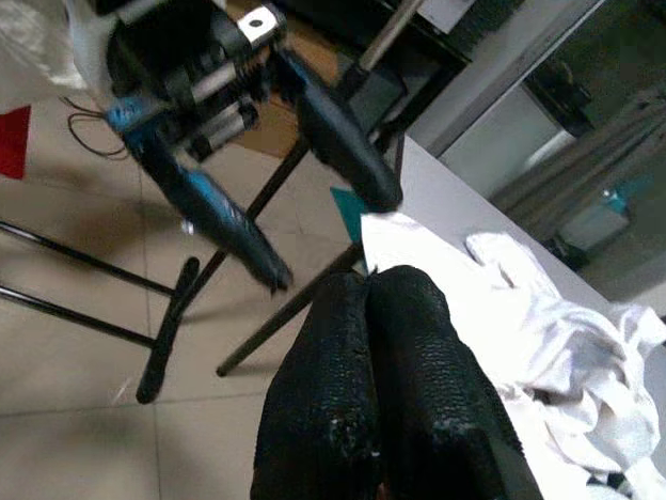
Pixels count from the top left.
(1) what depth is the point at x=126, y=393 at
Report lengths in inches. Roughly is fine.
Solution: The point at x=126, y=393 sits about 36 inches away.
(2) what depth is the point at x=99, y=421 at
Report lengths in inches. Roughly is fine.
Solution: The point at x=99, y=421 sits about 34 inches away.
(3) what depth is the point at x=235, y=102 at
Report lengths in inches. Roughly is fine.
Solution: The point at x=235, y=102 sits about 7 inches away.
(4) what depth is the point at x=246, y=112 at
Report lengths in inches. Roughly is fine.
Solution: The point at x=246, y=112 sits about 7 inches away.
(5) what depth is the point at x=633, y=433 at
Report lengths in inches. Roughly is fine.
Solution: The point at x=633, y=433 sits about 13 inches away.
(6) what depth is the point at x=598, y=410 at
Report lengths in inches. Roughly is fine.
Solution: The point at x=598, y=410 sits about 14 inches away.
